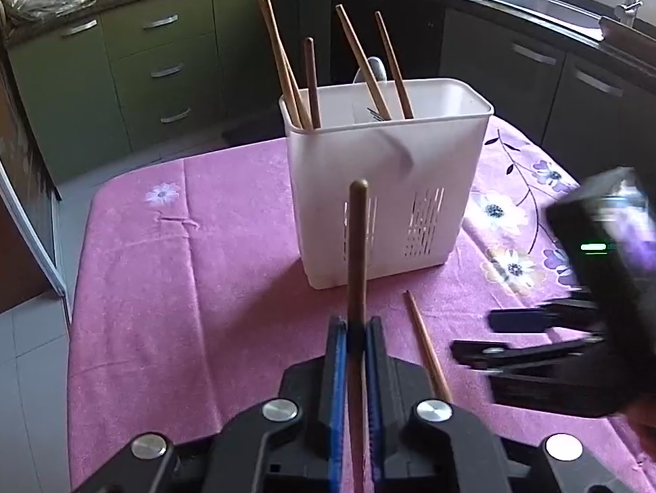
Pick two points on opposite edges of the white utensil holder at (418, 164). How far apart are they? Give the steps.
True size ≈ 13.8 cm
Opposite edges: (291, 191), (475, 167)
Size in pixels = √((475 − 291)² + (191 − 167)²) = 186 px
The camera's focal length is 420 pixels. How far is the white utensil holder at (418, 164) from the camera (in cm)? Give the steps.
Distance = focal length × true size ÷ size in pixels = 420 × 13.8 ÷ 186 = 31.2 cm
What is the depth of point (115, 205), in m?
0.436
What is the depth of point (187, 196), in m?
0.449
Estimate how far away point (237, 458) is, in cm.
6.6
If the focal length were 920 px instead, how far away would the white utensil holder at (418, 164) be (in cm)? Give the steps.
Distance = focal length × true size ÷ size in pixels = 920 × 13.8 ÷ 186 = 68.3 cm
